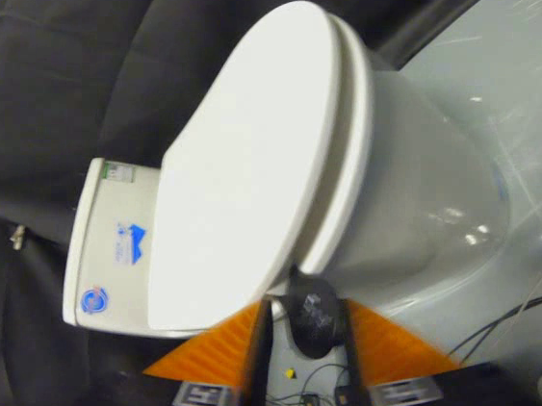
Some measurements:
The spot at x=216, y=374 is how far from the camera? Answer: 3.5 in
What's the front-to-back distance from the spot at x=241, y=11 to the spot at x=38, y=243, relative to the camera? Answer: 21.1 in
Is the spot at x=374, y=351 further away from the camera than the tank @ x=109, y=249? Answer: no
What distance is the spot at x=167, y=115 from the camera at? Answer: 30.6 in
What's the z-distance of the spot at x=483, y=113 from the camera? Answer: 19.3 in
